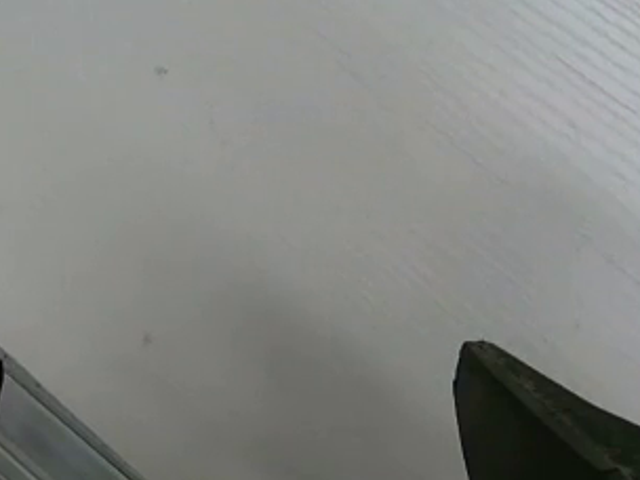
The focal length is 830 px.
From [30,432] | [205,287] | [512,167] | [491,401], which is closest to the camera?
[491,401]

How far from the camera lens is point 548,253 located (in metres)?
0.29

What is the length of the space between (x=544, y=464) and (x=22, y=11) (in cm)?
29.3

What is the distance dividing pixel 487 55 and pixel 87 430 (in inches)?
8.36

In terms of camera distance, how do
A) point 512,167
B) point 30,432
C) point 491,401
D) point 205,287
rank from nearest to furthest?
point 491,401
point 512,167
point 205,287
point 30,432

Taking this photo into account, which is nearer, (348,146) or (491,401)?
(491,401)

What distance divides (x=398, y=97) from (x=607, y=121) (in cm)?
6.9

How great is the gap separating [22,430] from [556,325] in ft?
0.74

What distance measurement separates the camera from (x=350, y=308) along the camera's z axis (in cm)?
30.4

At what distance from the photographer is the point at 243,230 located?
12.27 inches

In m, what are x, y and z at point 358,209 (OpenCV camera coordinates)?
(0.014, -0.011, 0.301)

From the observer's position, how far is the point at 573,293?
0.942ft

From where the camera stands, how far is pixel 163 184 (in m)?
0.32

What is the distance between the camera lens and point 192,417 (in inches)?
12.60

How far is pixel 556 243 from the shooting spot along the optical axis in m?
0.29

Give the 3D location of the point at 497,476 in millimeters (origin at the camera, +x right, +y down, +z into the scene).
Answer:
(26, 35, 124)

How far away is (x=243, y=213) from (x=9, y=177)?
0.10m

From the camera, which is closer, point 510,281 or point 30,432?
point 510,281

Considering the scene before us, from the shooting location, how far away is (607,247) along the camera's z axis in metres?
0.28

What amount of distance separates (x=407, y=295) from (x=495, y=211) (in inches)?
1.67

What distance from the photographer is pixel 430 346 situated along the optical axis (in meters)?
0.30

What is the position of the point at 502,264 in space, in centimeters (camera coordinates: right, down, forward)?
(6.2, 0.9, 29.2)

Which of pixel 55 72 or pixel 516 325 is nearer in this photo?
pixel 516 325
